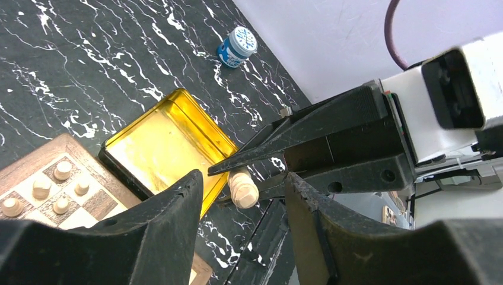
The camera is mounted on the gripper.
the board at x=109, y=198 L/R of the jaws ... left
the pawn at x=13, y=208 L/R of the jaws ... left
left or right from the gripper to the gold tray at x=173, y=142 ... left
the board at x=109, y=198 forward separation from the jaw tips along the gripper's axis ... 7.7cm
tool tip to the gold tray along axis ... 20.4cm
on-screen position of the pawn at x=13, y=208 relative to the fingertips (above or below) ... below
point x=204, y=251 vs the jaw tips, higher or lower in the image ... lower
